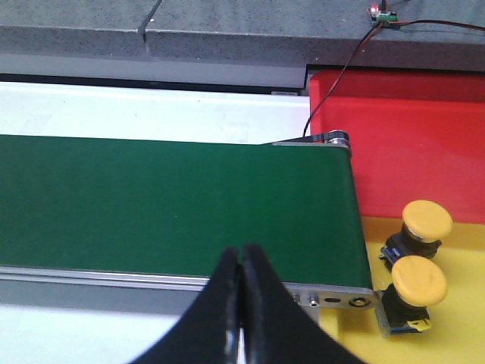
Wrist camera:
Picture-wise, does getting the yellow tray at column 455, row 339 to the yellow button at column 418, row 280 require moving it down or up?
up
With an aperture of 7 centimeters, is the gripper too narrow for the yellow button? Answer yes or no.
No
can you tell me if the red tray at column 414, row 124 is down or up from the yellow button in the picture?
up
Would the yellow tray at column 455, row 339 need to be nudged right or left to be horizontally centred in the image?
left
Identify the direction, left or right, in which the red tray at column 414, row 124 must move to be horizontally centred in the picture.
left
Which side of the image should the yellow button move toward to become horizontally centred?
left
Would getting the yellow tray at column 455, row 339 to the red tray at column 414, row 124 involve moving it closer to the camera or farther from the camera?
farther
